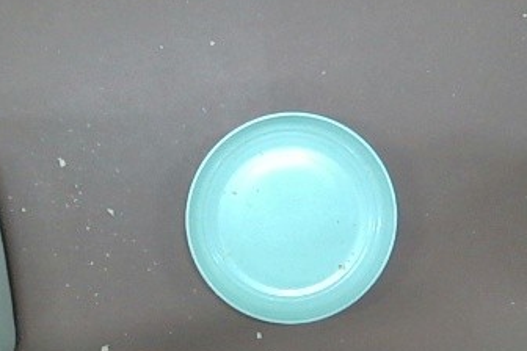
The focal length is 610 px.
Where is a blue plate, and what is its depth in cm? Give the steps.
Location: (292, 217)
Endpoints: (291, 113), (291, 323)
Size in pixels = 323 − 113 = 210 px
Real size ≈ 19.9 cm
Depth = focal length × real size / size in pixels = 610 × 19.9 / 210 = 57.8 cm
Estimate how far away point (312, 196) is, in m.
0.59
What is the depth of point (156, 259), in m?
0.59
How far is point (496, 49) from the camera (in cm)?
58.7
